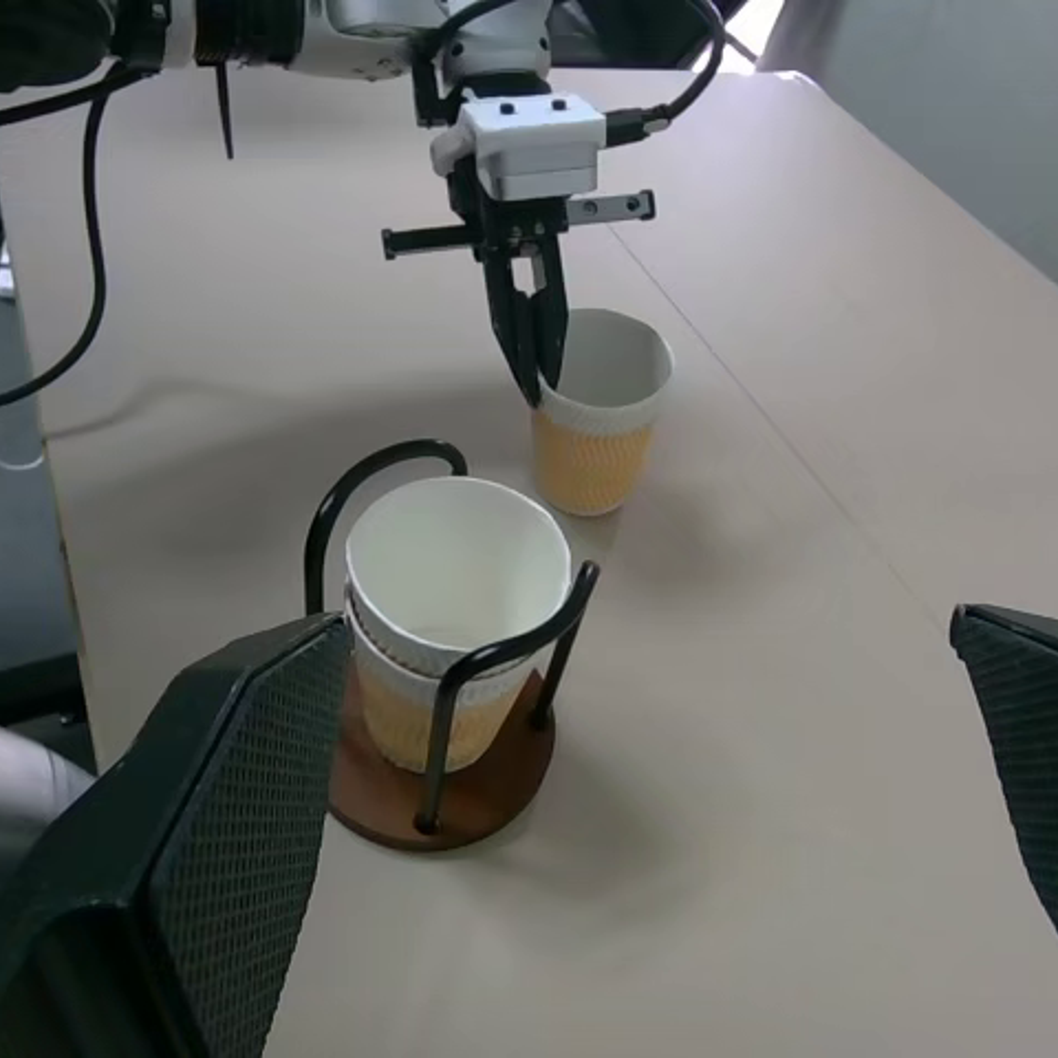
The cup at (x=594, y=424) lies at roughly 40.9 cm from the camera.
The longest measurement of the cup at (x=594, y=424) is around 10.3 cm.
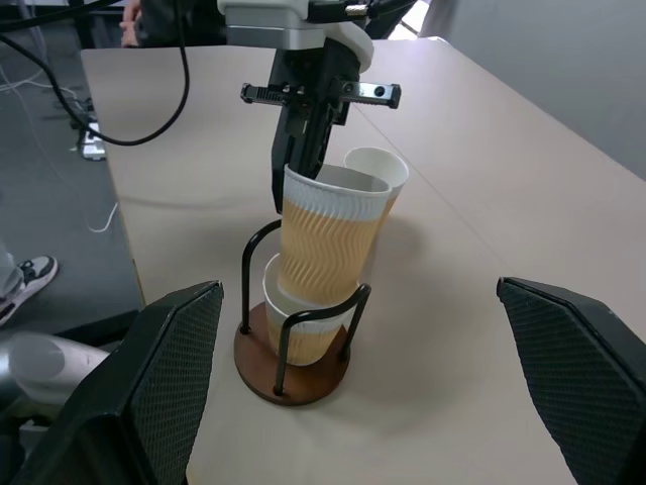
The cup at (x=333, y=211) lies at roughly 22.8 cm from the camera.
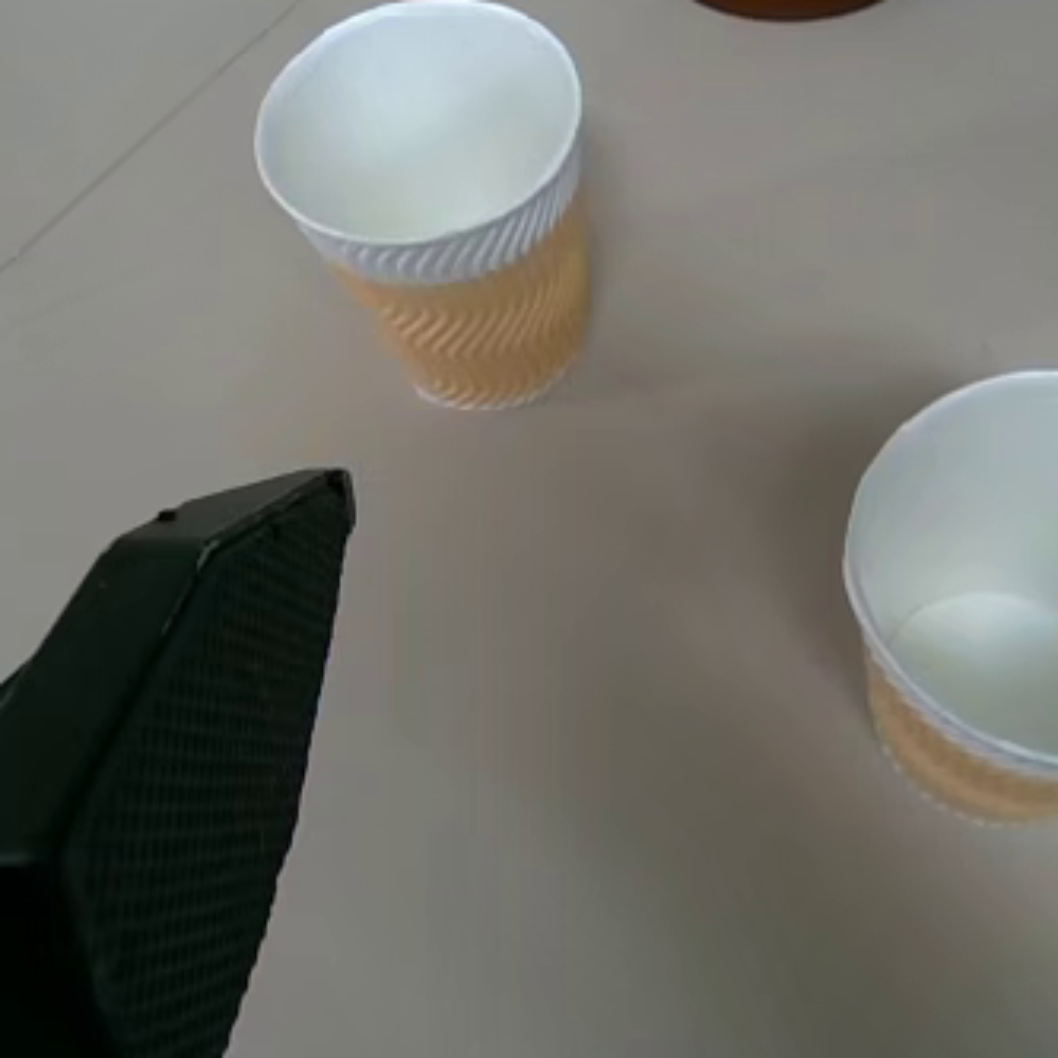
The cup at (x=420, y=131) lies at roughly 31.2 cm from the camera.
